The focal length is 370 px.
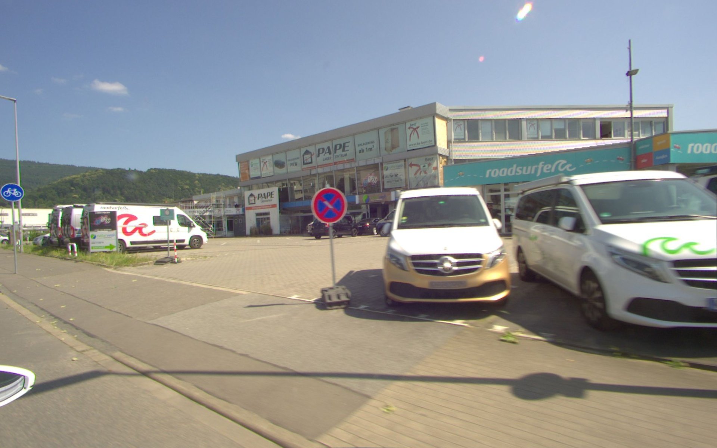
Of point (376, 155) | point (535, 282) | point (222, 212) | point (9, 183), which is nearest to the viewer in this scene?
point (535, 282)

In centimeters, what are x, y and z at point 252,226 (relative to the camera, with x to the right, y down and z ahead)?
(-1373, -54, 4722)

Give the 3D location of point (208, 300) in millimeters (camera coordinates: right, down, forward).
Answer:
(-2979, 1318, 7247)

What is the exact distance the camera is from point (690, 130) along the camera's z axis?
16.6m

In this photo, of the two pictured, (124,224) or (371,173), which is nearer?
(124,224)

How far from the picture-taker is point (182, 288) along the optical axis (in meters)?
8.65

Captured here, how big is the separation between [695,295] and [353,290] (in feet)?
17.1

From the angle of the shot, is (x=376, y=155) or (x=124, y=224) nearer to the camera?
(x=124, y=224)

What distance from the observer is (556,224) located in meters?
5.84

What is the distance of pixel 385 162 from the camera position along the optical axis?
35608mm

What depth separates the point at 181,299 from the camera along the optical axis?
7.46m

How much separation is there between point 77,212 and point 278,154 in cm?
2771

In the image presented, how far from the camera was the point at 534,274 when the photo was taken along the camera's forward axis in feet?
23.9

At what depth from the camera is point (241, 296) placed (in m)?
7.33

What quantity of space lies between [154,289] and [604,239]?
29.4ft

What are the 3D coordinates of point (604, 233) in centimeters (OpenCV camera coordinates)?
(297, 3, 445)

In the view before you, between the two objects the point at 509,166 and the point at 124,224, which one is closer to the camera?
the point at 124,224

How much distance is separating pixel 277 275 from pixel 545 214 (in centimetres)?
678

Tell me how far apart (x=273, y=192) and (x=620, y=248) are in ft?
141

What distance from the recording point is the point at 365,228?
3116cm

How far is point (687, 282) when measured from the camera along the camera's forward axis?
3.60m

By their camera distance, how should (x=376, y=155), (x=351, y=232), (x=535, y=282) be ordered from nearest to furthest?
(x=535, y=282) < (x=351, y=232) < (x=376, y=155)

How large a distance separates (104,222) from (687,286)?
63.5 feet
